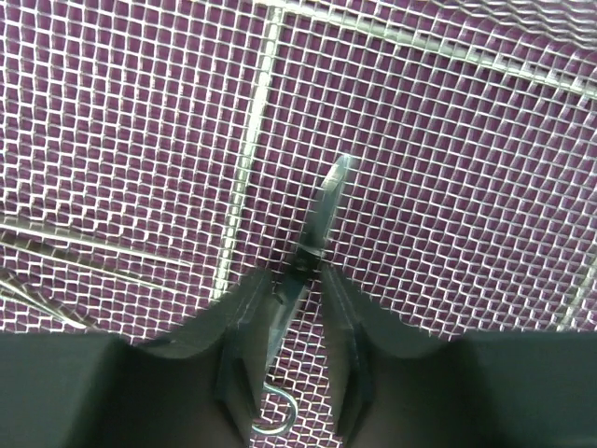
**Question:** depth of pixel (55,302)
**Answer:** 15.7 cm

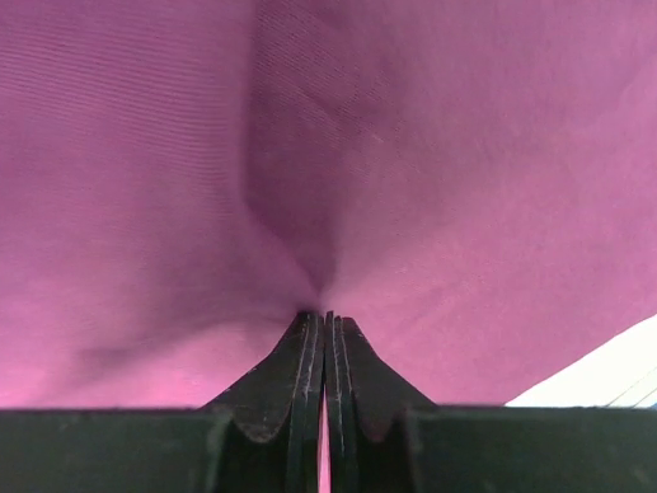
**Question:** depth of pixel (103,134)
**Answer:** 10.1 cm

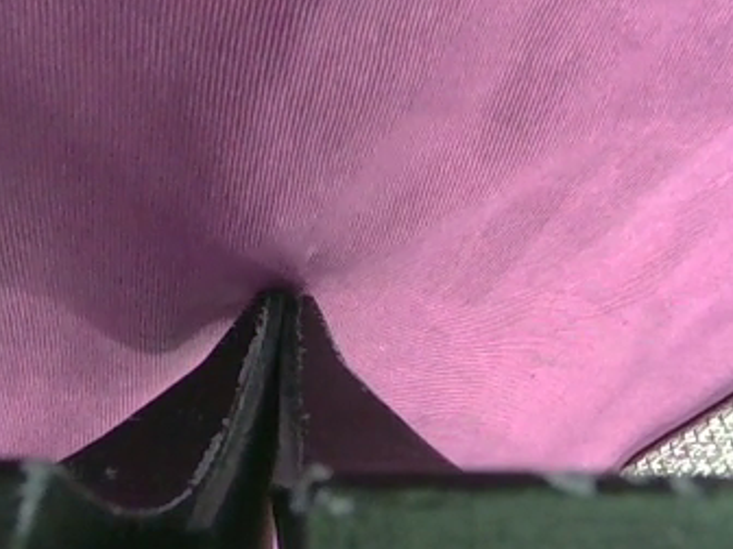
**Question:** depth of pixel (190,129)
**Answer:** 10.9 cm

